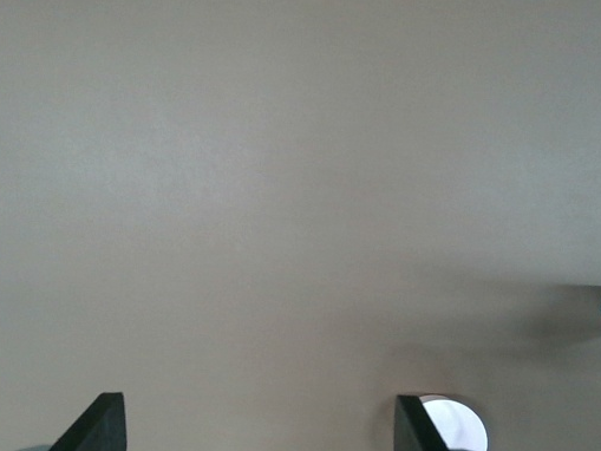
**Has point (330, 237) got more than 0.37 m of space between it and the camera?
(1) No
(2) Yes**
2

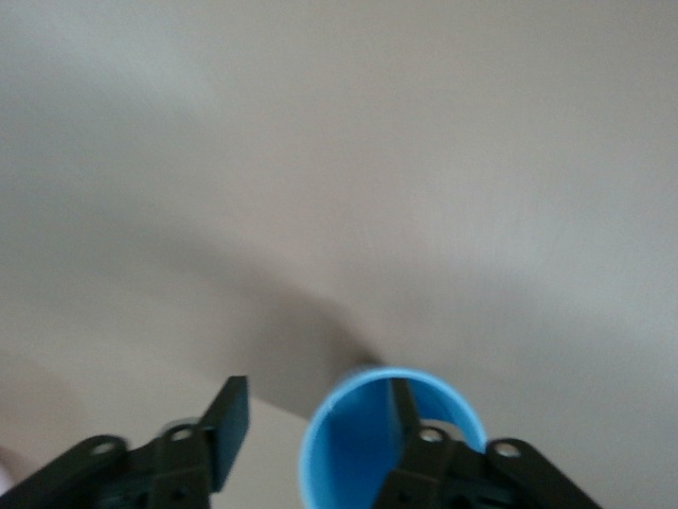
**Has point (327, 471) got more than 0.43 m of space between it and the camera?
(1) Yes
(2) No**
2

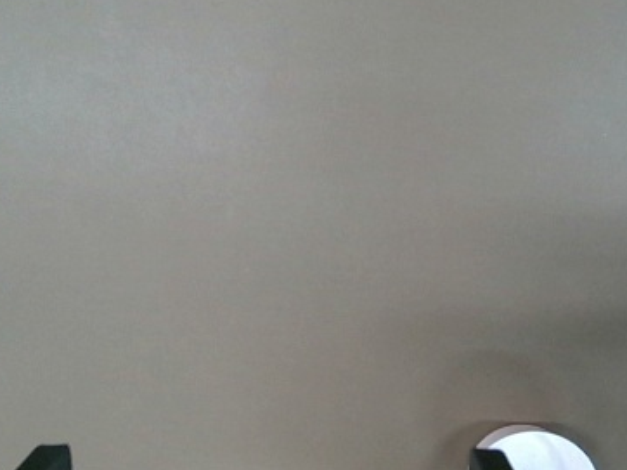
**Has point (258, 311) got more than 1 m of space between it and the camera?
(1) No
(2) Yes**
1

